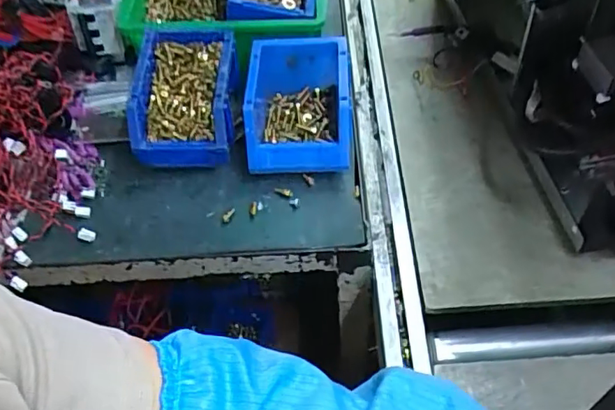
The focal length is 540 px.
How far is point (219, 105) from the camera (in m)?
0.57
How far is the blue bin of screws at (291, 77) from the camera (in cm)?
59.8
